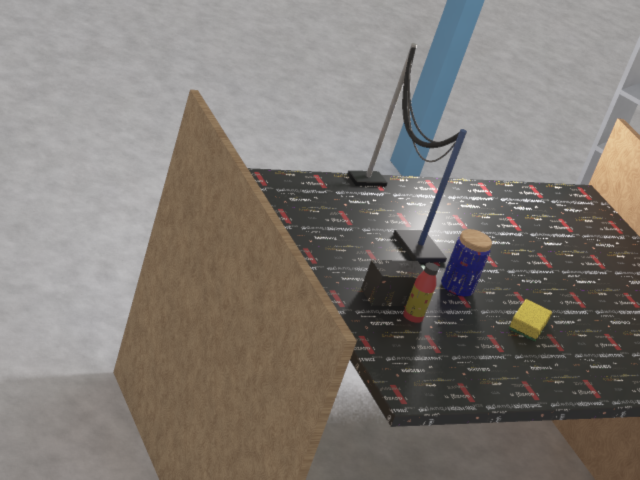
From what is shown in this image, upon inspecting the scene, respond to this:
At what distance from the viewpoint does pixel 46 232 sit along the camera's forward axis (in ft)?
14.211

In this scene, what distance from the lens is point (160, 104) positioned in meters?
5.215

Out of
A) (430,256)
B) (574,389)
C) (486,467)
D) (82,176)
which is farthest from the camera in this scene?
(82,176)

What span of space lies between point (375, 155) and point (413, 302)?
586 mm

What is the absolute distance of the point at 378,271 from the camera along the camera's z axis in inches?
127.90

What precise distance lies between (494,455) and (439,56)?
1583 mm

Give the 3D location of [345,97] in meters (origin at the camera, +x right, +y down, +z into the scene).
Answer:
(0.097, -0.541, 5.702)

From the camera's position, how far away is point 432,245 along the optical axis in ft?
11.633

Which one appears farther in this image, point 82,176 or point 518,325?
point 82,176

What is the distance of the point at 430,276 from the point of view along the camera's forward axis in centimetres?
321.5

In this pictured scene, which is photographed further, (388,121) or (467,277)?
(388,121)

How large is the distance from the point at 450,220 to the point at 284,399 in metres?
0.898

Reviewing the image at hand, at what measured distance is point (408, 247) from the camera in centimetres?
350.6

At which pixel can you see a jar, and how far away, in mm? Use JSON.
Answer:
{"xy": [466, 263], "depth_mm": 3362}

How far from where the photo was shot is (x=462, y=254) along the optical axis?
11.019 ft

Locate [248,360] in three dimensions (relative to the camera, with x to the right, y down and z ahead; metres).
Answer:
(-0.150, 0.252, 3.145)

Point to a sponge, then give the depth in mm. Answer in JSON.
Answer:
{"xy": [530, 320], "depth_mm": 3346}

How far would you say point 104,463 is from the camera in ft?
11.700

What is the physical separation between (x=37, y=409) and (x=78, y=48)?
2066mm
